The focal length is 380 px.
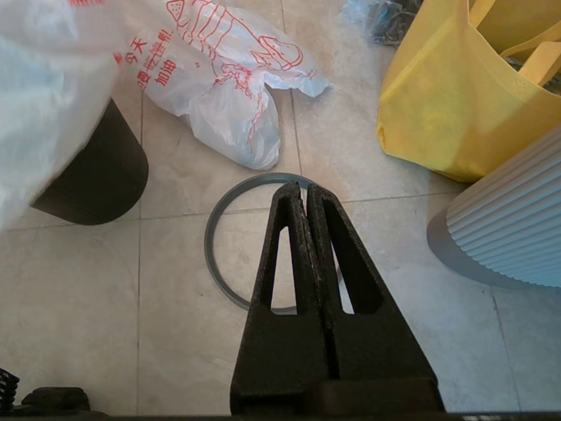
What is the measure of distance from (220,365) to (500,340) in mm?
489

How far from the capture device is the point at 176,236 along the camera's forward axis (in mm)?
690

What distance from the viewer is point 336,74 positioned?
78.8 centimetres

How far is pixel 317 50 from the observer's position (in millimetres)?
801

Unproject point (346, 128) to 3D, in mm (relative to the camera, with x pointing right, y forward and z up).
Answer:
(128, 758, 162)

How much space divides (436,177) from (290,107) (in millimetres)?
314

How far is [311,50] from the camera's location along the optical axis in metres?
0.801

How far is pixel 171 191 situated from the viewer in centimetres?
71.5

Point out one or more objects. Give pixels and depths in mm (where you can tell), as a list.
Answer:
- hoop (210, 245)
- full trash bag (226, 72): 670 mm

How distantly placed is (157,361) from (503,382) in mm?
587

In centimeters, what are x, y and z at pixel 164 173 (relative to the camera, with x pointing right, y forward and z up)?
(-22.1, 72.4, 7.1)

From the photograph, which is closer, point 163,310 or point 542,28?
point 542,28

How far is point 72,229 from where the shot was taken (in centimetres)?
68.9

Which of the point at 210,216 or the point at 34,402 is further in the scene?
the point at 210,216

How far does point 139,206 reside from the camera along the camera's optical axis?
70.7cm

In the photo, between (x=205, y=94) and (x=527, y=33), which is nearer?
(x=527, y=33)

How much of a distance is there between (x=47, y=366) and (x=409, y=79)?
76.3 centimetres

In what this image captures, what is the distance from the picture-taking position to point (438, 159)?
645 mm
